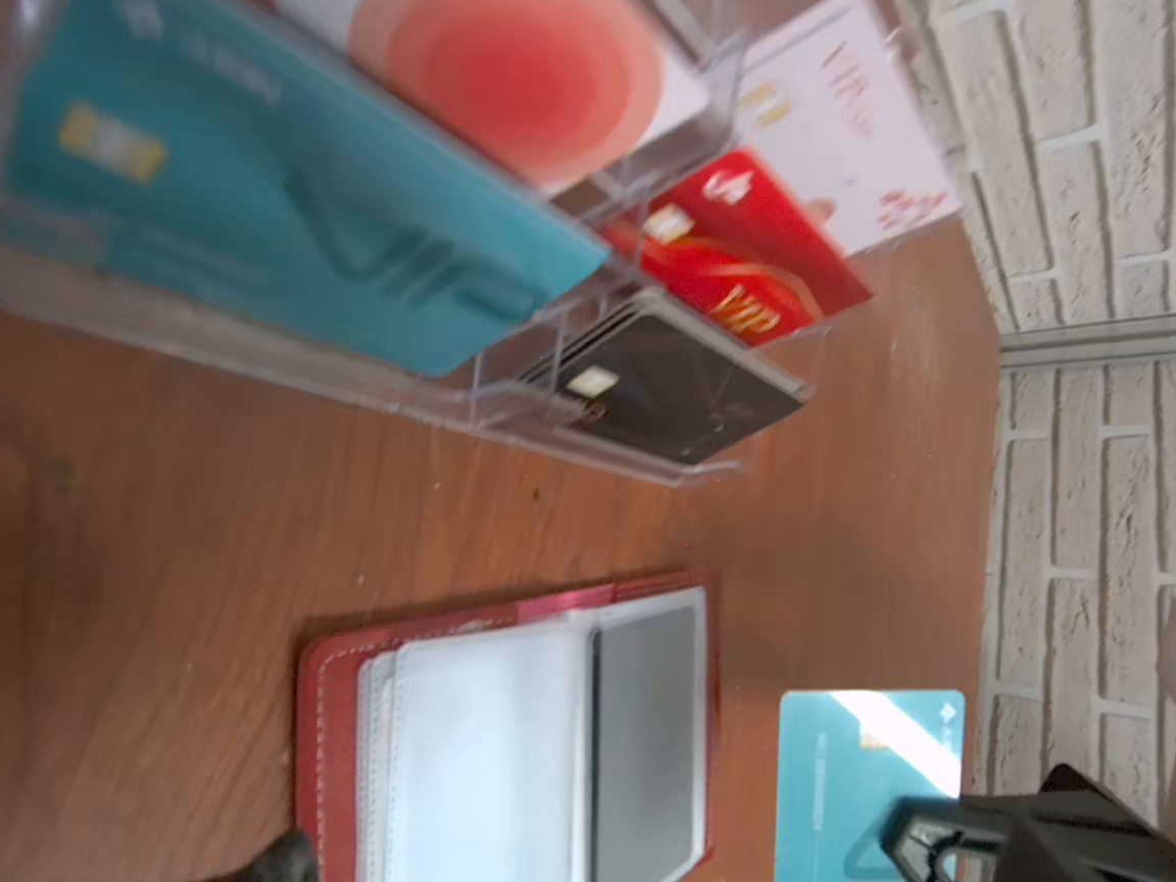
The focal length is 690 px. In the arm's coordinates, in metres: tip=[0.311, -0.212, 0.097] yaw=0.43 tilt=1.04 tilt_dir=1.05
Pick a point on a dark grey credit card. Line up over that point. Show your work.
Dark grey credit card: pixel (641, 761)
Going straight down, the gripper lands at: (321, 742)
Offset right in the picture ≈ 0.104 m
Offset up in the picture ≈ -0.031 m
Picture right, in the arm's axes = (cos(yaw), sin(yaw)) = (cos(0.43), sin(0.43)) = (0.909, 0.417)
Picture up, in the arm's axes = (-sin(yaw), cos(yaw)) = (-0.417, 0.909)
Move = offset right × picture right + offset up × picture up = 0.104 × (0.909, 0.417) + (-0.031) × (-0.417, 0.909) = (0.107, 0.015) m
Goal = tip + move = (0.311, -0.212) + (0.107, 0.015) = (0.418, -0.197) m
Length of the move = √(0.107² + 0.015²) = 0.108 m
Already lined up (within 0.02 m)? 0.108 ≥ 0.02, so no
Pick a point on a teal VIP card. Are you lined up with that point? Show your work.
Teal VIP card: pixel (842, 837)
Going straight down, the gripper lands at: (321, 742)
Offset right in the picture ≈ 0.120 m
Offset up in the picture ≈ -0.045 m
Picture right, in the arm's axes = (cos(yaw), sin(yaw)) = (cos(0.43), sin(0.43)) = (0.909, 0.417)
Picture up, in the arm's axes = (-sin(yaw), cos(yaw)) = (-0.417, 0.909)
Move = offset right × picture right + offset up × picture up = 0.120 × (0.909, 0.417) + (-0.045) × (-0.417, 0.909) = (0.128, 0.009) m
Goal = tip + move = (0.311, -0.212) + (0.128, 0.009) = (0.439, -0.203) m
Length of the move = √(0.128² + 0.009²) = 0.128 m
Lined up (within 0.02 m)? 0.128 ≥ 0.02, so no
